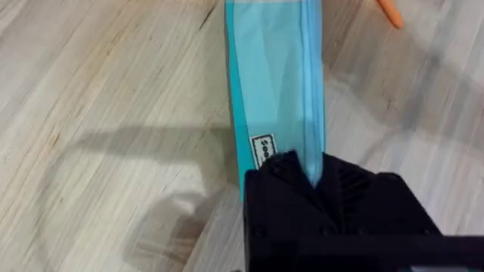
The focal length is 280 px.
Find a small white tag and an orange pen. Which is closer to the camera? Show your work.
Small white tag: pixel (262, 142), depth ≈ 20.2 cm
Orange pen: pixel (397, 21), depth ≈ 30.4 cm
Comparison: 20.2 < 30.4
Closer: small white tag
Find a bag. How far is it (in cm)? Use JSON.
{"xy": [274, 29], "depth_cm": 19.2}
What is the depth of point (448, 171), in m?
0.304
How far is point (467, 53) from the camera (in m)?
0.325
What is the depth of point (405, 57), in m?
0.308
